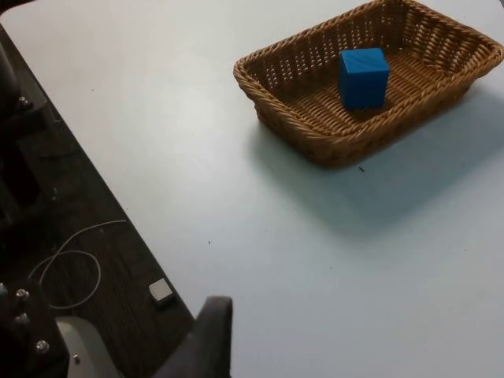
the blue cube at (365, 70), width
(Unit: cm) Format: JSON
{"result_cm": 5.8}

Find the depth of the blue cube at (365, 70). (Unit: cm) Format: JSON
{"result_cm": 56.6}

